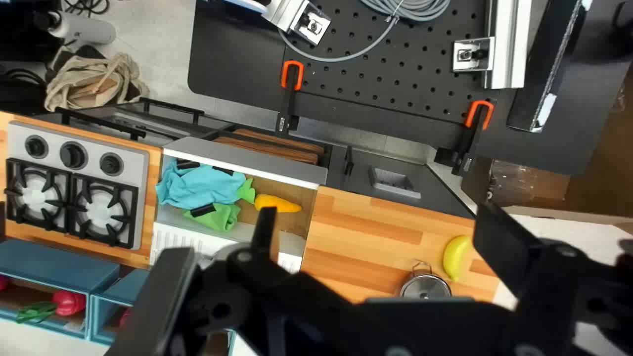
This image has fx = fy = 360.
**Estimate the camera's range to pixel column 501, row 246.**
Looks like 0.139 meters.

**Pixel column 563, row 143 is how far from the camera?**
Approximately 0.545 meters.

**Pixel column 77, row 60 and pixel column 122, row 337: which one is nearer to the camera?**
Looks like pixel column 122, row 337.

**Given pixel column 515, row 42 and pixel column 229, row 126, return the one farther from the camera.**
I think pixel column 229, row 126.

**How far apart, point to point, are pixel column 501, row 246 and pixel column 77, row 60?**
Looks like 1.493 meters.

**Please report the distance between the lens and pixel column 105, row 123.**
It's about 0.817 meters away.

